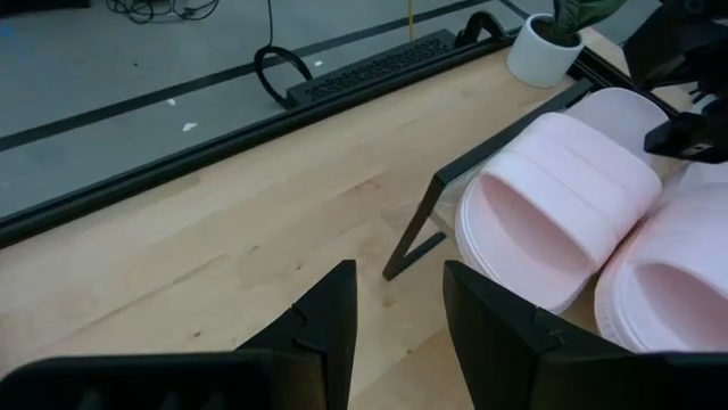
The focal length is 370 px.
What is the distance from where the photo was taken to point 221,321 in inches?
13.55

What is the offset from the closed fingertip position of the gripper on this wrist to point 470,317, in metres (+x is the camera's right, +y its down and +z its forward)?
(0.014, 0.006, -0.025)

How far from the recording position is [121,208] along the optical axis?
1.272 feet

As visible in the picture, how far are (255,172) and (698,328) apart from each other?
0.409 meters

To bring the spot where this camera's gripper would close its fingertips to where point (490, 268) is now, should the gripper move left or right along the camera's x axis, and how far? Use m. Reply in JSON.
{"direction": "right", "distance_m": 0.065}

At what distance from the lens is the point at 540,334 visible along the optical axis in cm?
6.4

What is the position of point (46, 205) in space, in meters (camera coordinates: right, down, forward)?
(-0.319, -0.003, 0.361)

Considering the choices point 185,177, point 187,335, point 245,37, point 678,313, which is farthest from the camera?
point 245,37

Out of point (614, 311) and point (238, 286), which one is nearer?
point (614, 311)

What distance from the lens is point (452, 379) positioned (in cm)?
34.9

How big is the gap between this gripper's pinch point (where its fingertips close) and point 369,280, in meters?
0.286

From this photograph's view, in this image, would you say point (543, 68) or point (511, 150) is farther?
point (543, 68)

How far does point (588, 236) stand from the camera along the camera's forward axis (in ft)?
0.705

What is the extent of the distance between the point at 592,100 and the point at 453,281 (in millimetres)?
298

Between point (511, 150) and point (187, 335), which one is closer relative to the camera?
point (511, 150)

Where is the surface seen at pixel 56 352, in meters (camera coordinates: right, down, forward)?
(-0.265, 0.123, 0.311)

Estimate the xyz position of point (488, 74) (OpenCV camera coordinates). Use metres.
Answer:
(0.205, -0.225, 0.618)

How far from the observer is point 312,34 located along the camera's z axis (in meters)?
1.986

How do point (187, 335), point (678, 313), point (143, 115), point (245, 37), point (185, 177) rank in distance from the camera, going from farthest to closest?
point (245, 37) > point (143, 115) > point (185, 177) > point (187, 335) > point (678, 313)

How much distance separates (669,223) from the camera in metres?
0.212

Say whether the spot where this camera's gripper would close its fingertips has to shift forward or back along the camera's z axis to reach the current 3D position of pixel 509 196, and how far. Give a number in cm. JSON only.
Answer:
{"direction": "forward", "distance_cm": 13.3}

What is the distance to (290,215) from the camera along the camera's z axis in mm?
416

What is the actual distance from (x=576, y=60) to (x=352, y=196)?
1.682 feet

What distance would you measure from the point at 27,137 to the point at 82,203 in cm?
146.3

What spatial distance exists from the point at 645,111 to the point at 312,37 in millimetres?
1947

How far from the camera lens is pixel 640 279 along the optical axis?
207 millimetres

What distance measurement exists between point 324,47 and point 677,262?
78.89 inches
